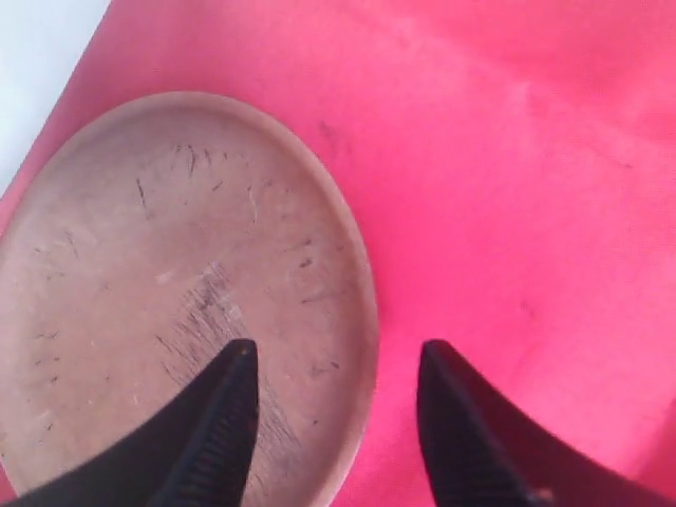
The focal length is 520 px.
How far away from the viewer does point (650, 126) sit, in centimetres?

Approx. 12.3cm

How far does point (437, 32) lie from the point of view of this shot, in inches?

Approx. 5.7in

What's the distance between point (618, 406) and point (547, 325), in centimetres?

Approx. 2.2cm

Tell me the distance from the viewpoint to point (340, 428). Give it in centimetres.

Approx. 13.7cm

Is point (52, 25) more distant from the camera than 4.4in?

Yes

